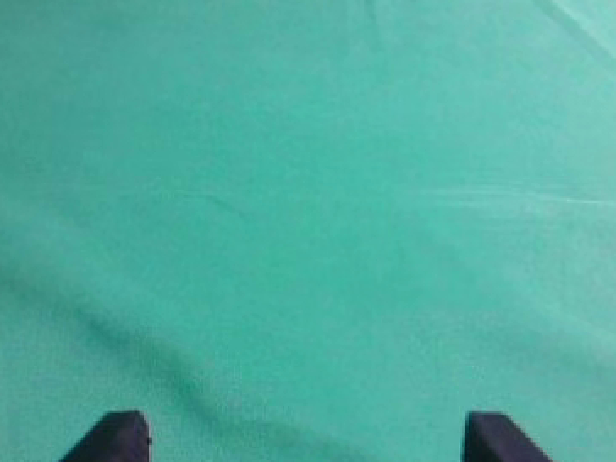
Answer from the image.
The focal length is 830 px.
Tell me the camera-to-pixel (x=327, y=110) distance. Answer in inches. 15.5 in
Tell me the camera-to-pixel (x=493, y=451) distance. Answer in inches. 4.1 in
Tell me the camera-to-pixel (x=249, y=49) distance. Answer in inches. 17.3 in
